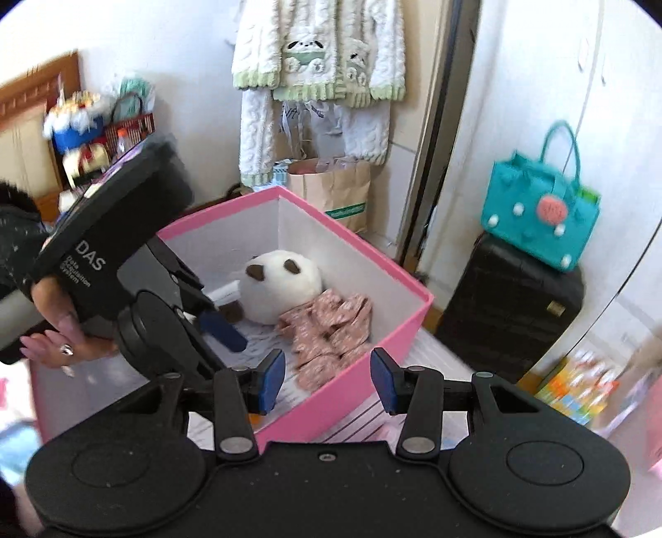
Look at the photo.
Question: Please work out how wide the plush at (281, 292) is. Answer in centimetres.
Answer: Something like 8.3 cm.

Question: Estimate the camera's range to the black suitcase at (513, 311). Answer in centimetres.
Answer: It's roughly 73.1 cm from the lens.

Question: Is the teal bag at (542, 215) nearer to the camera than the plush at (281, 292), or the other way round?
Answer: The plush is closer to the camera.

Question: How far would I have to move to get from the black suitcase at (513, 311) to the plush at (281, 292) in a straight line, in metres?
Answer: Roughly 0.713 m.

